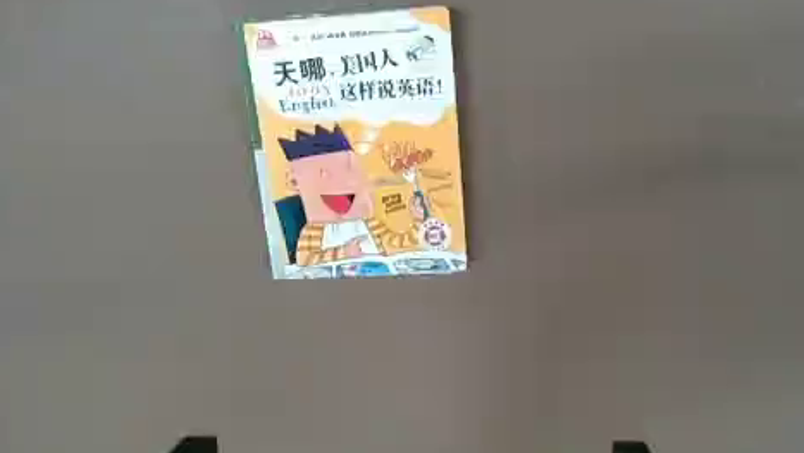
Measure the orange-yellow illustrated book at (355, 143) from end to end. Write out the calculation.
True span ≈ 23.1 cm
Endpoints: (345, 14), (366, 276)
Span in pixels = √((366 - 345)² + (276 - 14)²) = 263 px
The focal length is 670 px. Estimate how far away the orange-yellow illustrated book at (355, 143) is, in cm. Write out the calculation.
Distance from the camera = focal length · true span / span in pixels = 670 · 23.1 / 263 = 58.8 cm
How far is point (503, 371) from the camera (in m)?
0.680
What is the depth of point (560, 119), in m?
0.601
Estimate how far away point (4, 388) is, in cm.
69.6
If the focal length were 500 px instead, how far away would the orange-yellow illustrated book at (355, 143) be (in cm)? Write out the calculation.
Distance from the camera = focal length · true span / span in pixels = 500 · 23.1 / 263 = 43.9 cm
